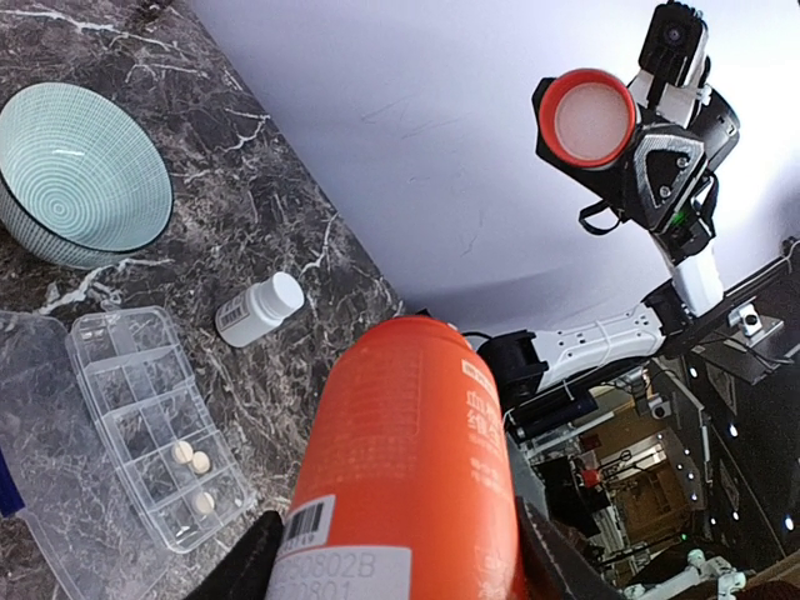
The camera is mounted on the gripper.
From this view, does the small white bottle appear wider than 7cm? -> no
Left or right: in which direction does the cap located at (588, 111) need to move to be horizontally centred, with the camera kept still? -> left
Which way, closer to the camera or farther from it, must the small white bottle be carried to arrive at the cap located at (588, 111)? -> closer
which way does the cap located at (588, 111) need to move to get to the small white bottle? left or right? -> left
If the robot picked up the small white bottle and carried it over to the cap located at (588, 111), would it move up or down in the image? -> up
